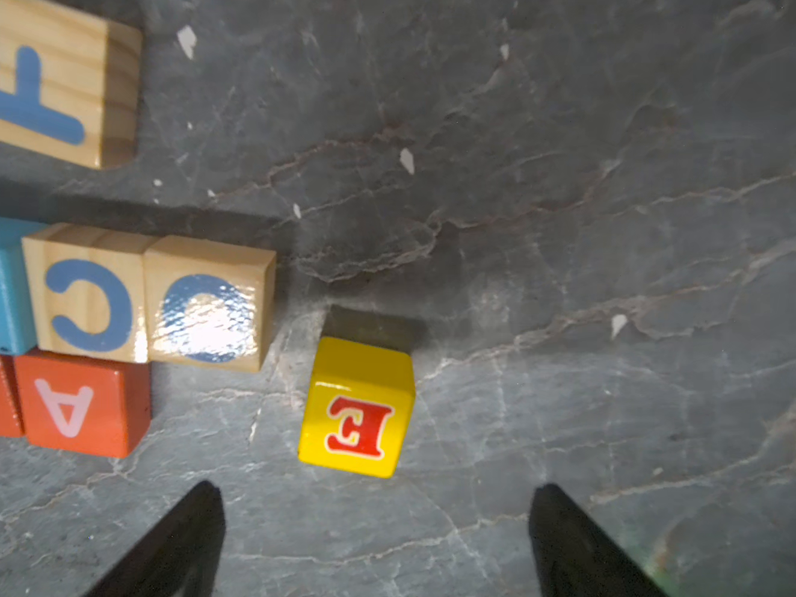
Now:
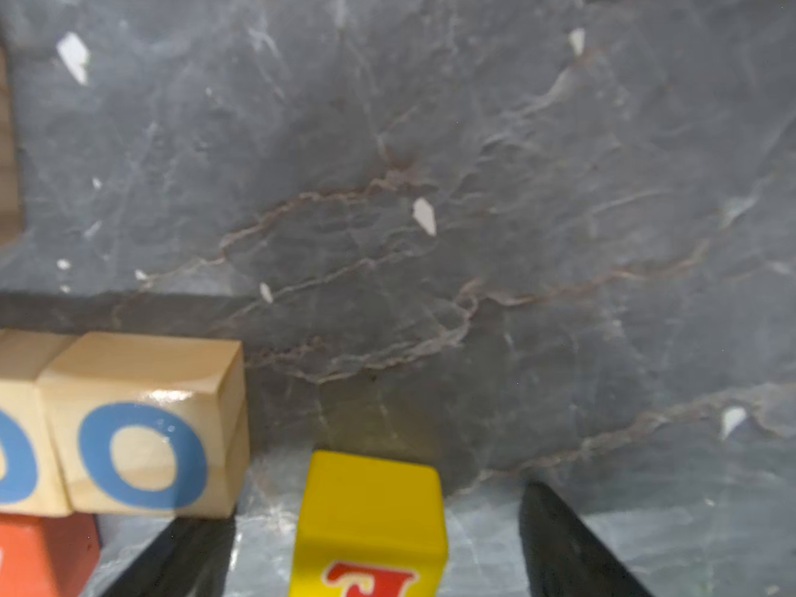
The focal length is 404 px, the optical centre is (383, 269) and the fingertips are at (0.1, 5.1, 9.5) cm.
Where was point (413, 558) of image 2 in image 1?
[391, 396]
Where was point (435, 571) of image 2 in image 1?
[407, 409]
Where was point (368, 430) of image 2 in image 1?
[362, 322]
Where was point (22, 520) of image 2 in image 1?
[112, 365]
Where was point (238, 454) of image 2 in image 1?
[268, 332]
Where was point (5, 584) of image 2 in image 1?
[90, 421]
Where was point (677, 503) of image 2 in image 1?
[583, 391]
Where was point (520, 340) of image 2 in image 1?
[470, 255]
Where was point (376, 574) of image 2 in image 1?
[365, 408]
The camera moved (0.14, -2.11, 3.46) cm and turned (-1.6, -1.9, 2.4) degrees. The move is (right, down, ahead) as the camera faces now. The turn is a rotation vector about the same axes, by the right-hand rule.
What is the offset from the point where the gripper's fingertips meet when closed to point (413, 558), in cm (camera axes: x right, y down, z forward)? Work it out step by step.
Match in image 1: (391, 396)
Lens distortion: small
Without the rotation = (391, 396) rotated by (1.6, 1.9, -2.4) degrees = (409, 383)
Parallax in y = 383 - 558 = -175 px
Pixels from centre = 383 - 269 = 114 px
Depth = (focal length * move down - pixels from centre * move ahead) / parallax = (404 * (-2.11) - 114 * 3.46) / (-175) = (-852.44 - 394.44) / (-175) = -1246.88 / (-175) = 7.1 cm
Right of the camera ≈ 0.5 cm
Down from the camera ≈ 4.8 cm
From the fingertips = (right, down, depth) - fingertips = (0.5, 4.8, 7.1) - (0.1, 5.1, 9.5) = (0.4, -0.3, -2.4) cm
Is that point where the fingertips would close? maybe
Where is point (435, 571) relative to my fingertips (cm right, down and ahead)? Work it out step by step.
Match in image 1: (407, 409)
Lens distortion: small
Without the rotation = (407, 409) rotated by (1.6, 1.9, -2.4) degrees = (426, 395)
Parallax in y = 395 - 571 = -176 px
Pixels from centre = 395 - 269 = 126 px
Depth = (focal length * move down - pixels from centre * move ahead) / parallax = (404 * (-2.11) - 126 * 3.46) / (-176) = (-852.44 - 435.96) / (-176) = -1288.4 / (-176) = 7.3 cm
Right of the camera ≈ 1.0 cm
Down from the camera ≈ 5.1 cm
From the fingertips = (right, down, depth) - fingertips = (1.0, 5.1, 7.3) - (0.1, 5.1, 9.5) = (0.9, 0.0, -2.2) cm
Is that point where the fingertips would close? yes
